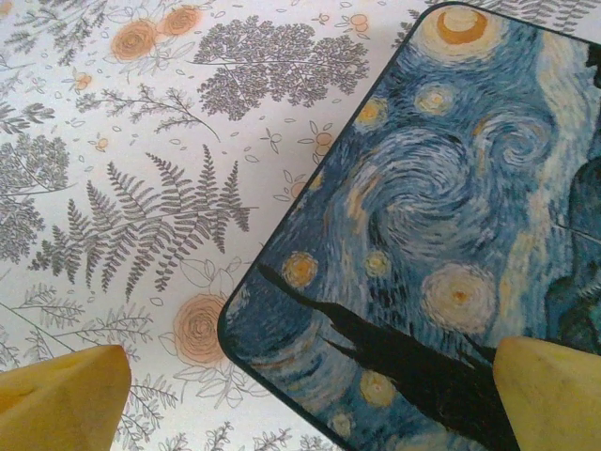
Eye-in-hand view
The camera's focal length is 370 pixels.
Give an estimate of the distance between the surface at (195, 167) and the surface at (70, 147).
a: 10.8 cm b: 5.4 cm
a

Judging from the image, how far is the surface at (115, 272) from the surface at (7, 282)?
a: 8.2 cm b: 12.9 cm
a

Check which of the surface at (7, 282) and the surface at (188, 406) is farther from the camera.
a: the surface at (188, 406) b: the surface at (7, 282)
b

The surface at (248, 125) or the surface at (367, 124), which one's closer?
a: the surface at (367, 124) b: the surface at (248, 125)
a

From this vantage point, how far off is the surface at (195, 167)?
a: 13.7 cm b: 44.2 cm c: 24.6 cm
c

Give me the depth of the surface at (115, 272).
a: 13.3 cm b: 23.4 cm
b

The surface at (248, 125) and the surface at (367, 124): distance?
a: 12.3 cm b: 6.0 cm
a

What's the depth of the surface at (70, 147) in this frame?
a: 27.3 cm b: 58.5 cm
a

